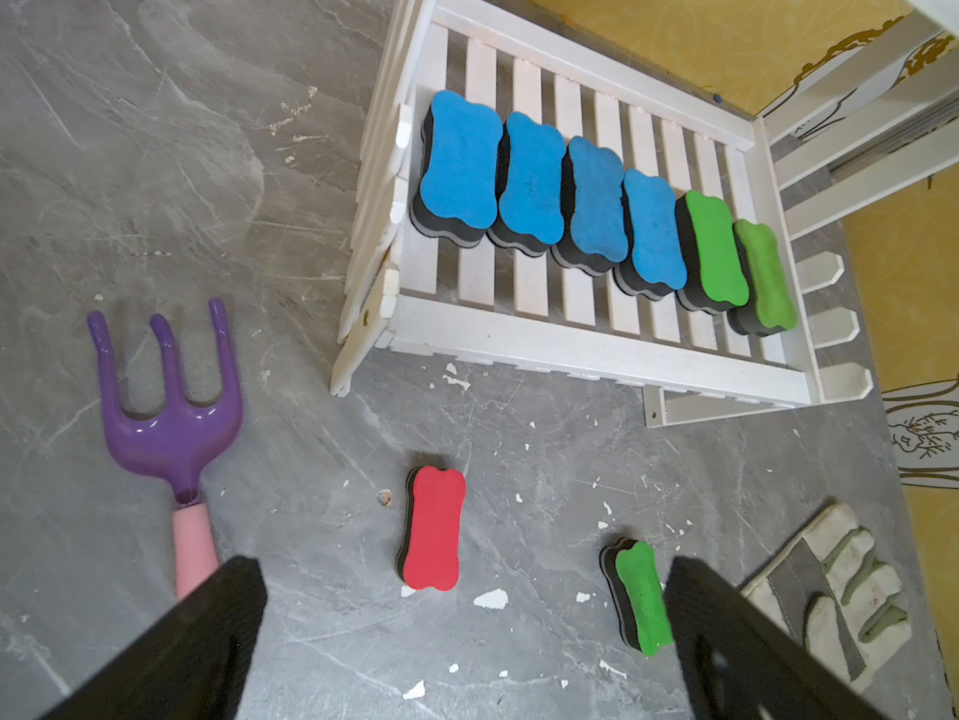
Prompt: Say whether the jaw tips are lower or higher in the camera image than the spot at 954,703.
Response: Higher.

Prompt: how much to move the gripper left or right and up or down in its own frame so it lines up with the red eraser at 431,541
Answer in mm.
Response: 17 mm left, 150 mm down.

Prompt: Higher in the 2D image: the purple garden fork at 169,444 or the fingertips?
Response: The purple garden fork at 169,444.

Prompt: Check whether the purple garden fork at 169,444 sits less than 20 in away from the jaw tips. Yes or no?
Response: Yes.

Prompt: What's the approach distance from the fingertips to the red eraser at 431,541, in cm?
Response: 13.3 cm.

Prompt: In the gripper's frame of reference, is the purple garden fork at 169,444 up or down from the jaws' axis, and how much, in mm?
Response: 80 mm down.

